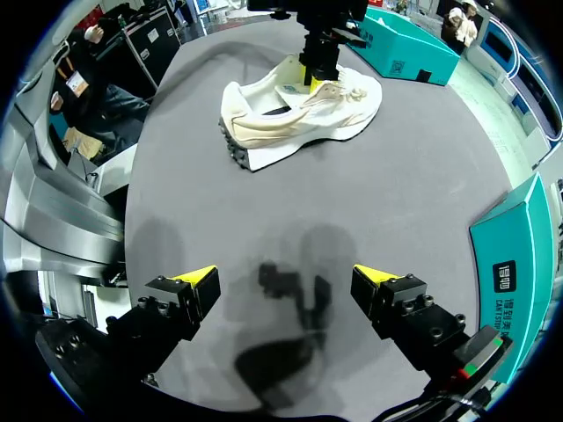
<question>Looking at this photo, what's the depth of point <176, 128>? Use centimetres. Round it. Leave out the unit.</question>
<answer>32</answer>
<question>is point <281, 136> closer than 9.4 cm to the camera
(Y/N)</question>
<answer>N</answer>
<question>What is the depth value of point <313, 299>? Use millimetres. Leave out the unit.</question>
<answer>206</answer>
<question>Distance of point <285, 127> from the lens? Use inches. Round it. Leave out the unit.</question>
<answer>9</answer>
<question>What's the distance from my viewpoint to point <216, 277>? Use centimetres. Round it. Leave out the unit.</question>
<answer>11</answer>
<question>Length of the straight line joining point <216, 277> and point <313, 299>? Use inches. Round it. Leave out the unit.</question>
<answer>6</answer>
